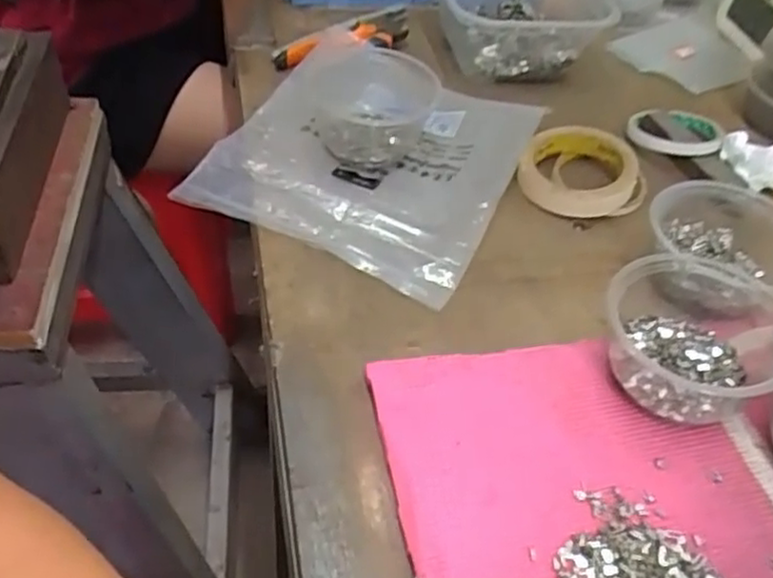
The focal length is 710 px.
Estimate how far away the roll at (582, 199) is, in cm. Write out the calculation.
Opposite edges: (517, 177), (645, 178)
True size ≈ 11.2 cm
Size in the image = sqrt((645 - 517)^2 + (178 - 177)^2) = 128 px
Distance from the camera = focal length * true size / size in the image = 710 * 11.2 / 128 = 62.1 cm
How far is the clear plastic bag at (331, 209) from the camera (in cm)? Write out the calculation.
Opposite edges: (214, 145), (475, 255)
True size ≈ 24.4 cm
Size in the image = sqrt((475 - 214)^2 + (255 - 145)^2) = 283 px
Distance from the camera = focal length * true size / size in the image = 710 * 24.4 / 283 = 61.2 cm
